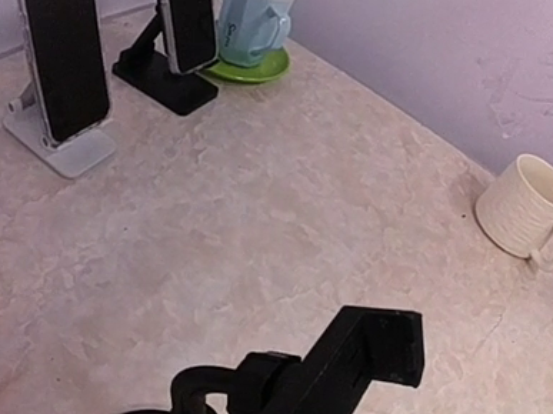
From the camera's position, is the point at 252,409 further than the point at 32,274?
No

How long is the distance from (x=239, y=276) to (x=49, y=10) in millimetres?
266

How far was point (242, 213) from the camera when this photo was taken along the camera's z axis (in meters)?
0.464

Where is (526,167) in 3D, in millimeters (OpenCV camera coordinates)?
(296, -49, 550)

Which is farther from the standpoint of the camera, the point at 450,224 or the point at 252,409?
the point at 450,224

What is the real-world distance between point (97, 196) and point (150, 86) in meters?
0.173

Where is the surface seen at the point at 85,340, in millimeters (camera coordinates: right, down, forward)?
(-136, 93, 332)

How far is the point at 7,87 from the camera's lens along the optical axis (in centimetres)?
48.2

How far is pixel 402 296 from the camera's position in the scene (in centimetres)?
45.3

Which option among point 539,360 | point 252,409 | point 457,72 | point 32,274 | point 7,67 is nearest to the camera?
point 252,409

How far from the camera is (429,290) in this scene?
1.538ft

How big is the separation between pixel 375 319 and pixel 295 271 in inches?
11.51

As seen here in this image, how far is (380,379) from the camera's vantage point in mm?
152

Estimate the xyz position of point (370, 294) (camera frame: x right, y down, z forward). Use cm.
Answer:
(8.4, 7.9, 44.3)

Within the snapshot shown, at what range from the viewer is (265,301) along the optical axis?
40.4cm

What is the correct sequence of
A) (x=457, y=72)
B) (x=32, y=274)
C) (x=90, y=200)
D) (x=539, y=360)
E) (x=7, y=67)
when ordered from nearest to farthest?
(x=32, y=274) → (x=90, y=200) → (x=539, y=360) → (x=7, y=67) → (x=457, y=72)

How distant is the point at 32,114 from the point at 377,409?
411 millimetres

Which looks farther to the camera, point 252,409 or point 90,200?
point 90,200

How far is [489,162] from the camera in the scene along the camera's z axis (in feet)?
2.419

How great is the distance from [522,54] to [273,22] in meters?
0.355

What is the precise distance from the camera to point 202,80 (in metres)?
0.576

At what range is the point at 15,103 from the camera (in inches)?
17.12

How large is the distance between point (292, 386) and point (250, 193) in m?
0.368
